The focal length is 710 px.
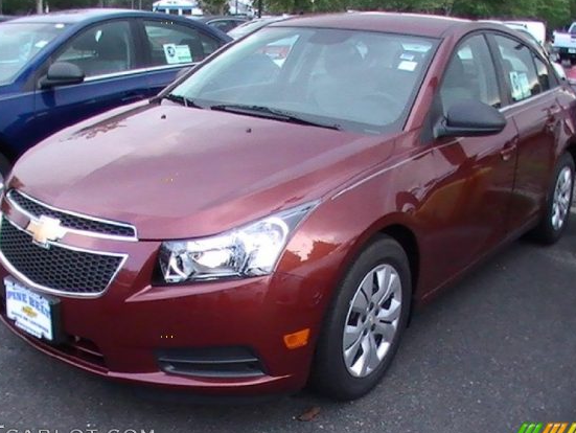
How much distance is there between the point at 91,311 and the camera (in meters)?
2.67

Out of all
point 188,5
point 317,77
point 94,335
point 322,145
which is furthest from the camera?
point 188,5

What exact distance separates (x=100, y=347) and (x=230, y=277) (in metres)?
0.58

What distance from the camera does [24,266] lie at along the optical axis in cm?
291

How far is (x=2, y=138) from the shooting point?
4983 mm

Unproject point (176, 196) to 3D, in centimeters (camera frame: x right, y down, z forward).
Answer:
(-44, -8, 279)

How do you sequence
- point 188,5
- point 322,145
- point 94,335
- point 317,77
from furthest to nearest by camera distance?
point 188,5 > point 317,77 > point 322,145 > point 94,335

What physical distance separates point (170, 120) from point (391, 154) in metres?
1.15

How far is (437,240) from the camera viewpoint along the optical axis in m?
3.50

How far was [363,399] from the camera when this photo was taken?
320 centimetres

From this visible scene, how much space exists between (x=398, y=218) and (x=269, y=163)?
2.05ft

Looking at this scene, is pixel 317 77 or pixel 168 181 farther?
pixel 317 77

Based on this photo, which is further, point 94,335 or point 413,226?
point 413,226

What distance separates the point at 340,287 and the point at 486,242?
1.54 metres

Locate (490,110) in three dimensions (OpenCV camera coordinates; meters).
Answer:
(0.99, -0.52, 3.49)

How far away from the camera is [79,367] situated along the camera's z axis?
2817mm

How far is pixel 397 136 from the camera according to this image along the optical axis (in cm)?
334

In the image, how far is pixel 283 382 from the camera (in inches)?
109

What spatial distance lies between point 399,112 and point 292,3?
1442cm

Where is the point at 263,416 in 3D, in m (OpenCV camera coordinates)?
(-0.10, 0.86, 3.06)

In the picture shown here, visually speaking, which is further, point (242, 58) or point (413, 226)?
point (242, 58)

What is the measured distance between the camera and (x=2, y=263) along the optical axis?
3033 millimetres

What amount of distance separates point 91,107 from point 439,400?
143 inches
